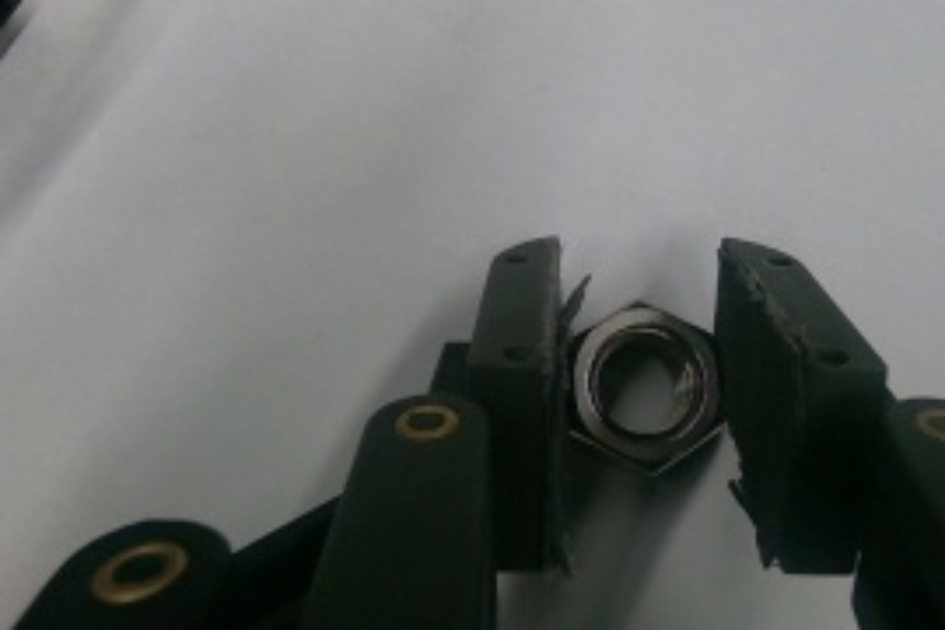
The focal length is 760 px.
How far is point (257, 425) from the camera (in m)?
0.107
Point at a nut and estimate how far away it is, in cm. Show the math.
Pixel: (642, 334)
Edge pixels: (643, 470), (651, 309)
Apparent size = √((651 - 643)² + (470 - 309)²) = 161 px
Real size ≈ 2.1 cm
Distance = focal length × real size / apparent size = 760 × 2.1 / 161 = 9.9 cm
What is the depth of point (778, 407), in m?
0.075
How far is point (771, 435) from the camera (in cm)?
7.6
